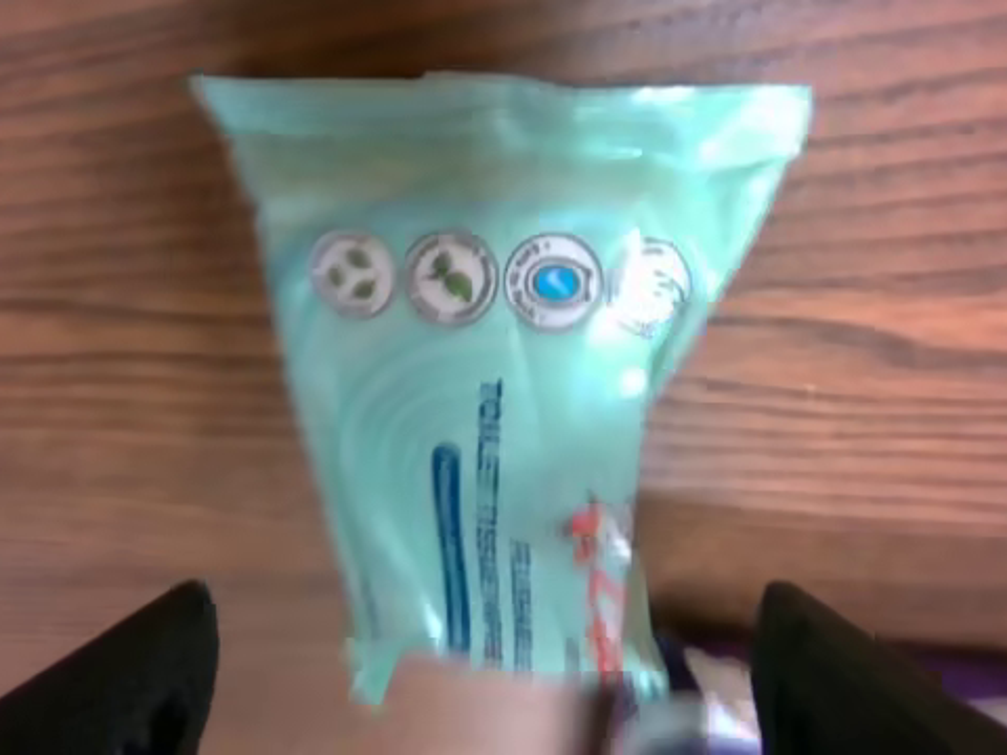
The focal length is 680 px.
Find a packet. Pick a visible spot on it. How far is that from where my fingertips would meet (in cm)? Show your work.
Where the fingertips would meet: at (468, 621), depth ≈ 9.5 cm
Packet: at (494, 359), depth ≈ 10.9 cm
Forward = object depth - fingertip depth = 10.9 - 9.5 = 1.4 cm
Right of the fingertips ≈ 0.4 cm
Down from the fingertips ≈ -3.7 cm
Total distance = sqrt(forward^2 + right^2 + down^2) = sqrt(1.4^2 + 0.4^2 + (-3.7)^2) = 4.0 cm
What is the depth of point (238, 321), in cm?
14.2
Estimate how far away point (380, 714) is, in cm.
19.8
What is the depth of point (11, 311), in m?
0.144
